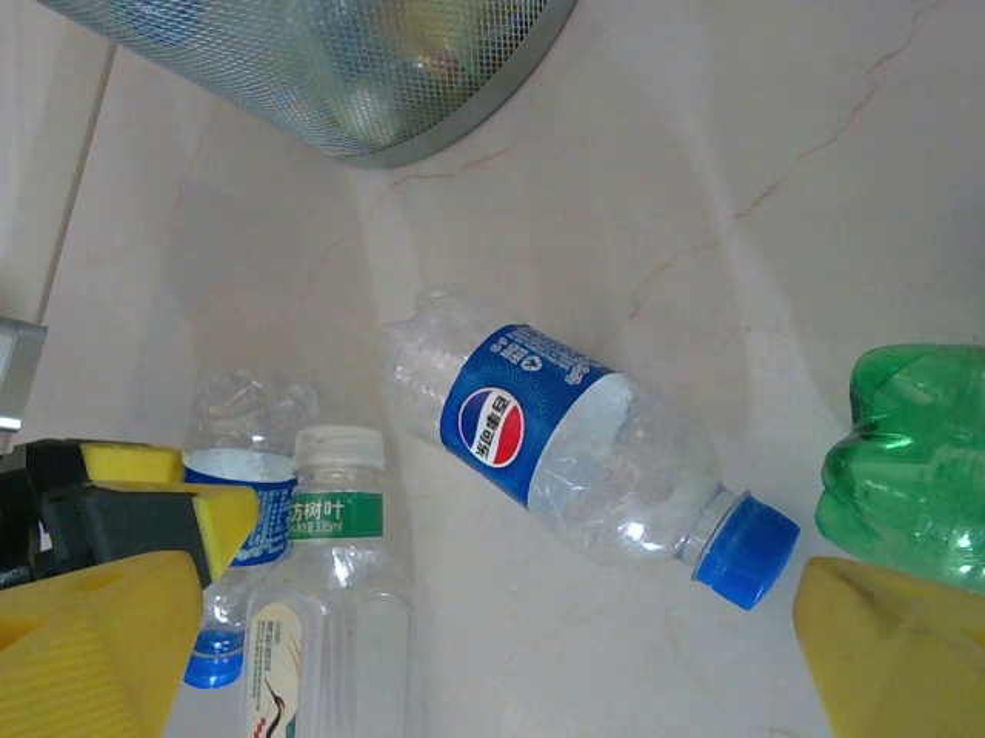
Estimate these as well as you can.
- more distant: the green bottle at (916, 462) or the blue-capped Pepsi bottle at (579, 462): blue-capped Pepsi bottle
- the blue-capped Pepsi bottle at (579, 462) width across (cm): 5.4
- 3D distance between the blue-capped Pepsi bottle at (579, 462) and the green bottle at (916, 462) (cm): 8.5
